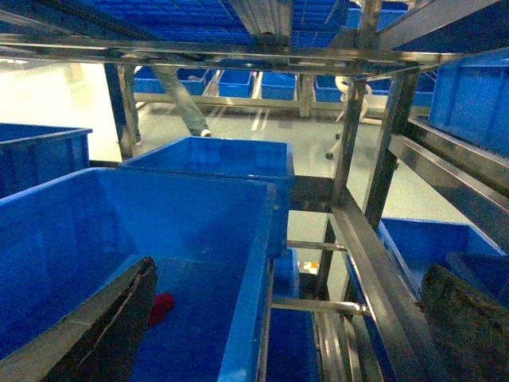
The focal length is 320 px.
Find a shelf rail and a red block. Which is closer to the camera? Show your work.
Shelf rail: at (374, 263), depth ~ 63.7 cm
Red block: at (161, 309), depth ~ 43.4 cm
Depths: 43.4 < 63.7
Closer to the camera: red block
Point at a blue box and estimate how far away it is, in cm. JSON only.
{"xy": [254, 263], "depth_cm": 28.7}
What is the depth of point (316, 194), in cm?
99.6
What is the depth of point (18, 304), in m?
0.408
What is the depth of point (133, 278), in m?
0.086
